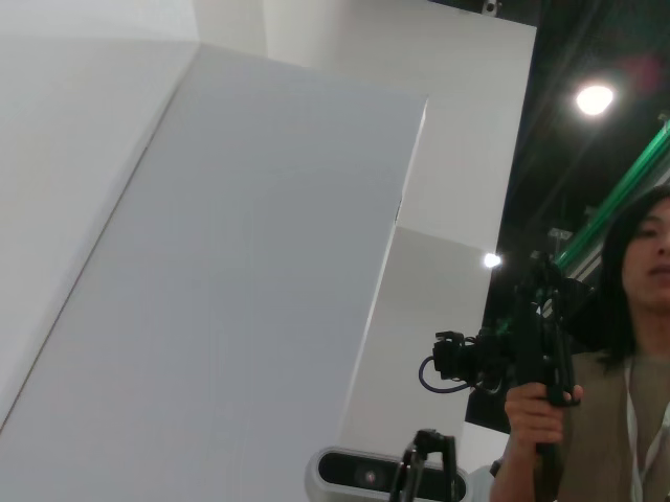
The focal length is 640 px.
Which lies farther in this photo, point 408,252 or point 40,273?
point 408,252

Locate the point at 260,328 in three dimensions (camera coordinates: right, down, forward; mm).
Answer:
(-87, 96, 819)

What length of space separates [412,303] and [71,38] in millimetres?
1429

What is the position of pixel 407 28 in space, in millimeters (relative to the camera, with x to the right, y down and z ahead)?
(301, -854, 2427)

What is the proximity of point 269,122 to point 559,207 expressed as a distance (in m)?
3.587

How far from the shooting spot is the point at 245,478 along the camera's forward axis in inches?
28.86

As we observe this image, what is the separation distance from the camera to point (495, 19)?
2472 millimetres

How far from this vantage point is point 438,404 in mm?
1842

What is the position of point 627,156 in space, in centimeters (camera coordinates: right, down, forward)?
(167.6, -54.9, 360.7)

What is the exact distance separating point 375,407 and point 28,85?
55.03 inches

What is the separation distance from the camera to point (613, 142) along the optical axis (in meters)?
3.578

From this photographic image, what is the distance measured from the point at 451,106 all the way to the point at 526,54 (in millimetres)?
389

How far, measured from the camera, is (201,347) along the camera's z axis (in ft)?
2.636

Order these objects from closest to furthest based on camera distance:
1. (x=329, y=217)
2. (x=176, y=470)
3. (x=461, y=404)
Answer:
(x=176, y=470) → (x=329, y=217) → (x=461, y=404)

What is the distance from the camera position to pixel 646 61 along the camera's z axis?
3.108 meters

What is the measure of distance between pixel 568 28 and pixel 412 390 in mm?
2219

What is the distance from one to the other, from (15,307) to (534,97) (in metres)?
3.388

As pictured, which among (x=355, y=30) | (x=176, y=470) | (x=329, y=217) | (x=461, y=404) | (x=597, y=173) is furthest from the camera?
(x=597, y=173)

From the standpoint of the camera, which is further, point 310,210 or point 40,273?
point 310,210

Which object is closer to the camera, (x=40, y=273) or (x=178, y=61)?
(x=40, y=273)

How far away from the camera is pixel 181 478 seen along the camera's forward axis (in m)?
0.730

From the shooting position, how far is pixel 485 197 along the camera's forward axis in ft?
6.976

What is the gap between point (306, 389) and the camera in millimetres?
786
